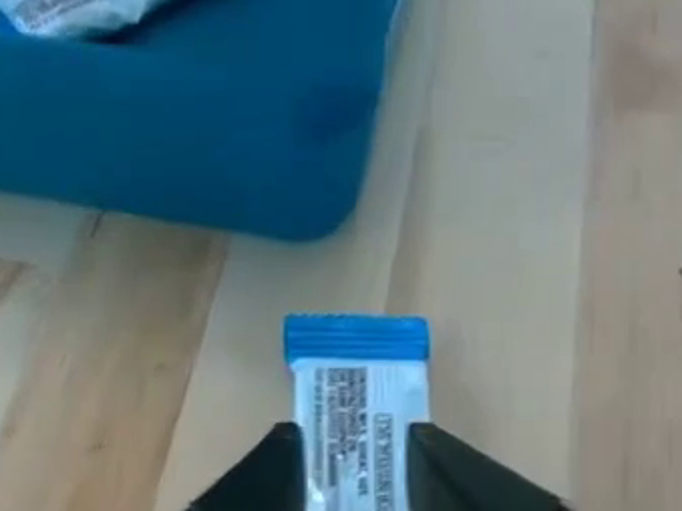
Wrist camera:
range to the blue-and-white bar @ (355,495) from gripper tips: 1.8 cm
